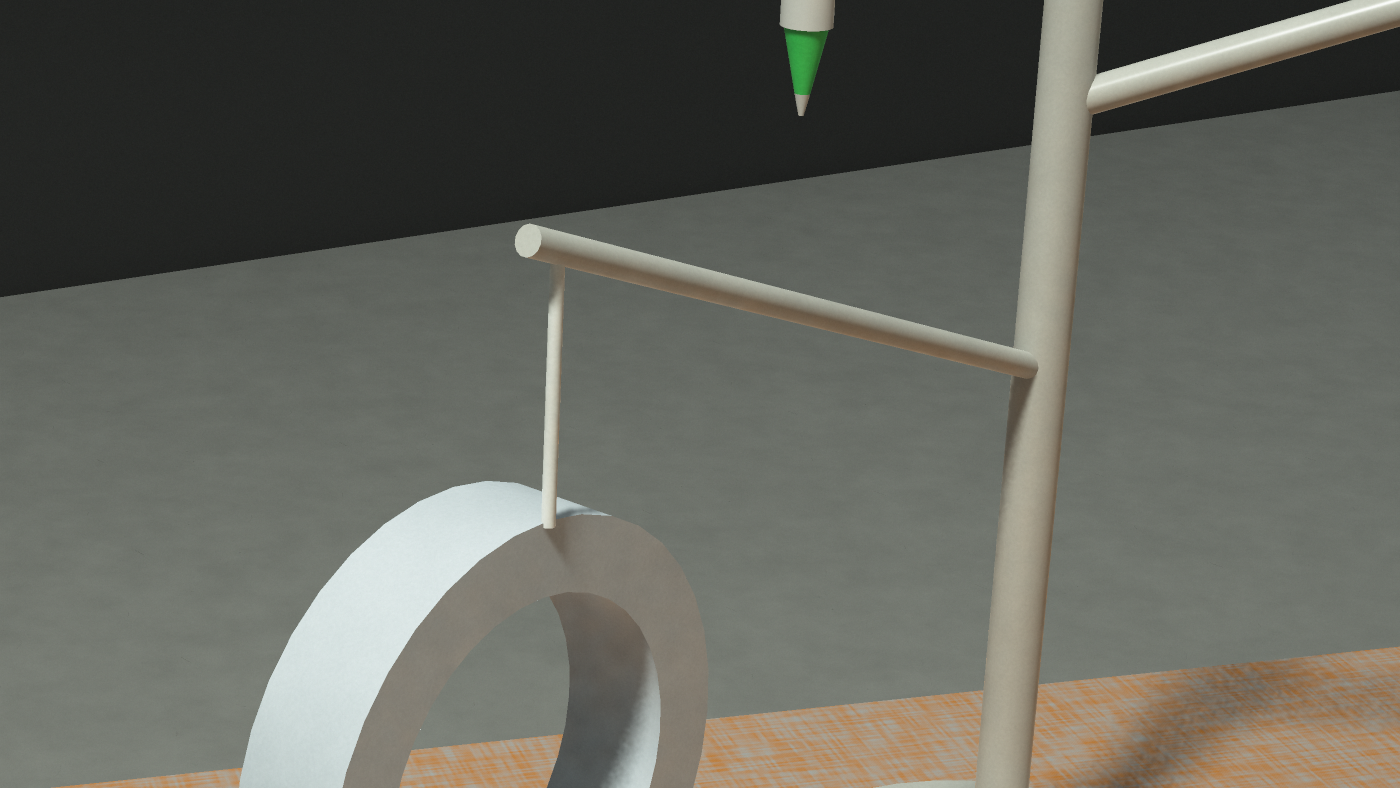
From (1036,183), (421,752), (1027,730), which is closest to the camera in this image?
(1036,183)

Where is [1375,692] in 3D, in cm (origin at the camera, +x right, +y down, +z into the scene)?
(19.7, 8.7, 86.3)

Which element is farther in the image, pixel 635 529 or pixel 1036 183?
pixel 1036 183

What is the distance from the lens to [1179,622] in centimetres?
290.5

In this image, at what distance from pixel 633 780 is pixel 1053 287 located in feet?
0.49

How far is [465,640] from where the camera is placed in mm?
533

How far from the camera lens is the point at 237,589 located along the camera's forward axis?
2867 mm

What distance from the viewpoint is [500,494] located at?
1.825 feet

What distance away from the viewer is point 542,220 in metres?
4.16

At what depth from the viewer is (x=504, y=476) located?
319.5 cm

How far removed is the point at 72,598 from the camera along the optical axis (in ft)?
9.28

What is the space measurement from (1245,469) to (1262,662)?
2.49 metres

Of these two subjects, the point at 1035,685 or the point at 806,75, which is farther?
the point at 806,75

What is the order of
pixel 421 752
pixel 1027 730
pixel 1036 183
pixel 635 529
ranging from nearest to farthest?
1. pixel 635 529
2. pixel 1036 183
3. pixel 1027 730
4. pixel 421 752

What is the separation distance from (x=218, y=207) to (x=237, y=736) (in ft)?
4.66

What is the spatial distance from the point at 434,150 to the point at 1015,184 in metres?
0.95

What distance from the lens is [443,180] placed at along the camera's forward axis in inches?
159.74

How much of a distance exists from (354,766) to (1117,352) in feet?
10.68

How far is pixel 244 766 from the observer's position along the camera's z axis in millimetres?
530

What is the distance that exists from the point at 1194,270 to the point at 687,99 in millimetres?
768

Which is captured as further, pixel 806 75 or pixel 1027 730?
pixel 806 75

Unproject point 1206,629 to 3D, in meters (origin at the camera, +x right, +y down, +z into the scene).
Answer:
(0.495, 0.230, 2.892)

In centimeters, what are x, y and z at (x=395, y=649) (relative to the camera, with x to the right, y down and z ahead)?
(-5.3, 4.5, 52.0)
